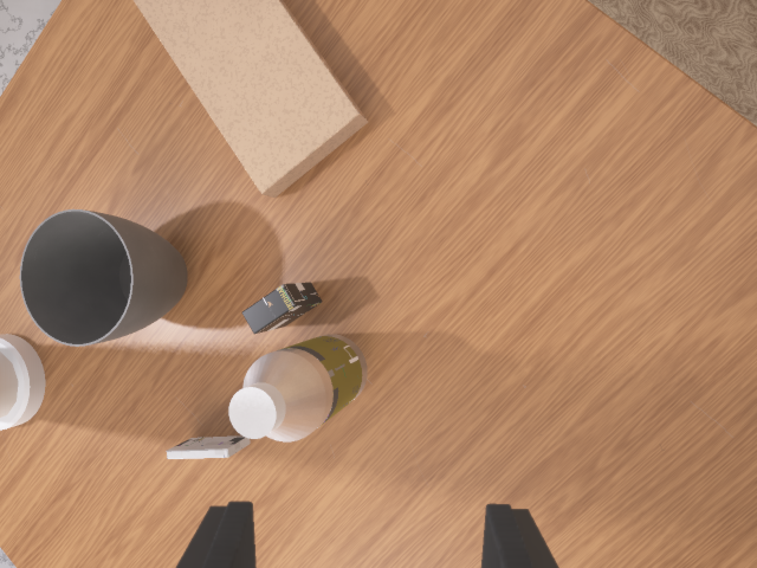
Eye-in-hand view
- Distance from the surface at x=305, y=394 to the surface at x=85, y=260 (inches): 10 in
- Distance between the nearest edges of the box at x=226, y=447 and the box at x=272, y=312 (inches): 4 in
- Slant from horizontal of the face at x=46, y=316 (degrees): 88 degrees
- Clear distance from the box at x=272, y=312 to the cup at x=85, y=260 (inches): 3 in
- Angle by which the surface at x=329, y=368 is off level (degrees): 90 degrees
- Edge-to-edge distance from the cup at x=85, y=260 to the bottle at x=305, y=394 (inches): 4 in
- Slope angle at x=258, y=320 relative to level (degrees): 1 degree
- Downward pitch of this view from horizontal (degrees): 75 degrees
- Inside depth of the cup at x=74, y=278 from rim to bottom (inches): 3 in
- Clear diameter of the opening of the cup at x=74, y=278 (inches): 4 in
